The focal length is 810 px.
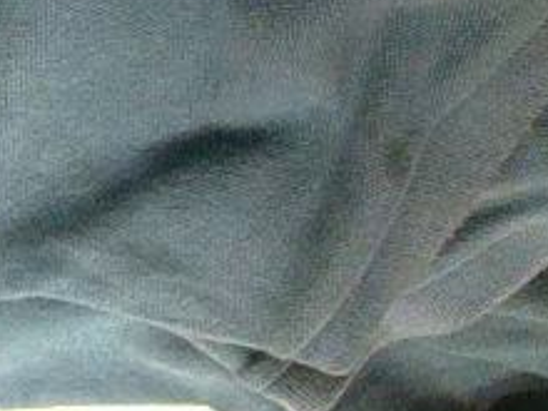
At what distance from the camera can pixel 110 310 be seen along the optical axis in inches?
8.47

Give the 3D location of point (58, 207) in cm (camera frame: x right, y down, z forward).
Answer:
(-5.4, 0.0, 20.5)

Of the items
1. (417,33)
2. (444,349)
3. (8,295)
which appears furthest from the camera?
(444,349)

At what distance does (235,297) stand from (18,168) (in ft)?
0.21

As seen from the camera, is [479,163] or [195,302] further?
[195,302]

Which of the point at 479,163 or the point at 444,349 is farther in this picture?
the point at 444,349

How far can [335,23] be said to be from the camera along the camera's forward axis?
164mm

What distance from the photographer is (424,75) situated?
173mm

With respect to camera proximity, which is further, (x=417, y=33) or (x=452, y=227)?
(x=452, y=227)

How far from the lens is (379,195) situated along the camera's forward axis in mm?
189

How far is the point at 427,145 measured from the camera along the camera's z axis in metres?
0.18

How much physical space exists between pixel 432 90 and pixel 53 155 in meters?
0.09

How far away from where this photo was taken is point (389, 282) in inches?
7.98

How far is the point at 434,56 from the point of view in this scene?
0.17 meters

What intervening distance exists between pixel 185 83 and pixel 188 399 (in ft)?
0.41

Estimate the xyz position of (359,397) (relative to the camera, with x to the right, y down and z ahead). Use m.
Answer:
(0.028, 0.061, 0.261)

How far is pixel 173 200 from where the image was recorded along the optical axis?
0.648 ft

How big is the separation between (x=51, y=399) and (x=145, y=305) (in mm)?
87

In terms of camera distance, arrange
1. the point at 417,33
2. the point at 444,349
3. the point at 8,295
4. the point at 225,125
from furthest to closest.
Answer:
the point at 444,349 > the point at 8,295 > the point at 225,125 > the point at 417,33

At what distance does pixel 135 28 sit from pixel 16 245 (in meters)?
0.07

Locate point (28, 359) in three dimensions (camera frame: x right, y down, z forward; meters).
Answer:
(-0.078, 0.049, 0.262)

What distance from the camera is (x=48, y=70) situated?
0.603 ft

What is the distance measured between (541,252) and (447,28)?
79mm
